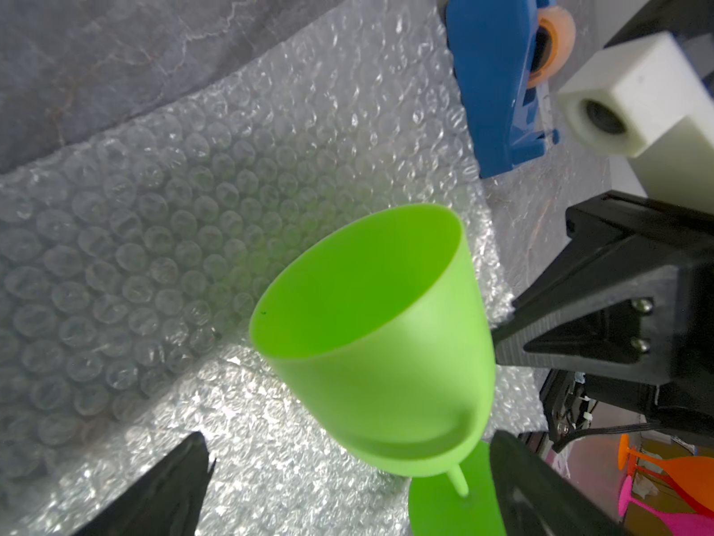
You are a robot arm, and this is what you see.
1. What's the distance between the gripper's fingertips and the bubble wrap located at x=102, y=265?
9.8cm
